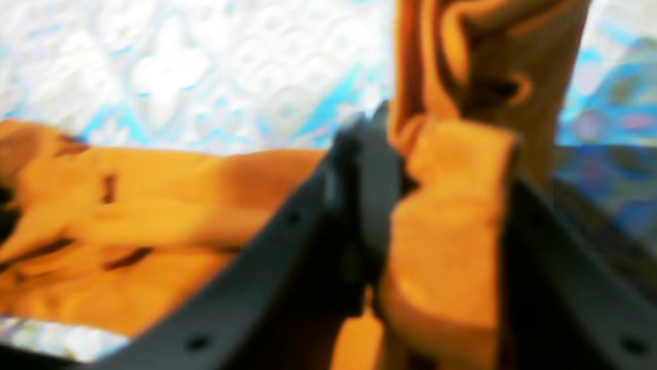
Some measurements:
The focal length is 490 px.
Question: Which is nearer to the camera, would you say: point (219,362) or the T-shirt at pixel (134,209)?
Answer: Point (219,362)

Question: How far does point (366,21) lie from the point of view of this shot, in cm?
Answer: 29.9 cm

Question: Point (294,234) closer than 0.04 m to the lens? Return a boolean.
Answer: False

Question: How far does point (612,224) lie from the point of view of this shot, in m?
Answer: 0.202 m

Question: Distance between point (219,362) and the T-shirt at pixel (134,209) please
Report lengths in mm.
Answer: 311 mm

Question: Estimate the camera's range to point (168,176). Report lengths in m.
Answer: 0.357 m

